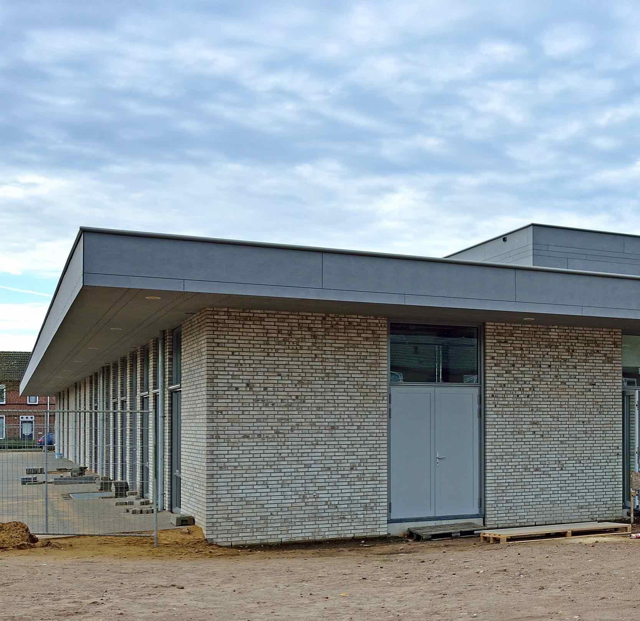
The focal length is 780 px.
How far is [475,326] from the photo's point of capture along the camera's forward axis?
14.8 m

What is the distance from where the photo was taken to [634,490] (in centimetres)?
1509

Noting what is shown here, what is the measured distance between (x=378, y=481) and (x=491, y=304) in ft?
12.0

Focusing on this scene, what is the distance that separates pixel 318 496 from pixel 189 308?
384 cm

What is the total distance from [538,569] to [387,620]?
3.32 metres

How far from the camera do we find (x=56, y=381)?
3541 cm

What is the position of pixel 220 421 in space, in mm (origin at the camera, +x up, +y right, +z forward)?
(-1797, -1613, 12648)

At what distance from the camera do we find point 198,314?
43.6 feet

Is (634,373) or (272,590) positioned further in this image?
(634,373)

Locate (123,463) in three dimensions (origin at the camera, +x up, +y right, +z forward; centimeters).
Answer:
(-402, -517, 2055)

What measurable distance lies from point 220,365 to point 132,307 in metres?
1.71

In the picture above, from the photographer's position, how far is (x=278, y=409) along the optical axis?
42.9ft

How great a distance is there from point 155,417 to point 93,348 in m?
3.86

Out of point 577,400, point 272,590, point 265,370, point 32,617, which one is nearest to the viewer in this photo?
point 32,617

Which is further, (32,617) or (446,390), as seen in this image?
(446,390)

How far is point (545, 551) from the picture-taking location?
39.1ft

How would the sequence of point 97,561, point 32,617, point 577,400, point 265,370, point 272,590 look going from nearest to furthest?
1. point 32,617
2. point 272,590
3. point 97,561
4. point 265,370
5. point 577,400

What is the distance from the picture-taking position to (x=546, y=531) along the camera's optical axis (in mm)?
13469

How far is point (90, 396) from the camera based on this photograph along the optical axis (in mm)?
32062

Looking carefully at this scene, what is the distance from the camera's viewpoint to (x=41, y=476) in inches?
931

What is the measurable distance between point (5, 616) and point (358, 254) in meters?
6.97

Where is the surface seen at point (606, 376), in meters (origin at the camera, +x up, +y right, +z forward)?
(-1.31, 5.74, 15.63)

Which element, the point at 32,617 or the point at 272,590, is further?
the point at 272,590
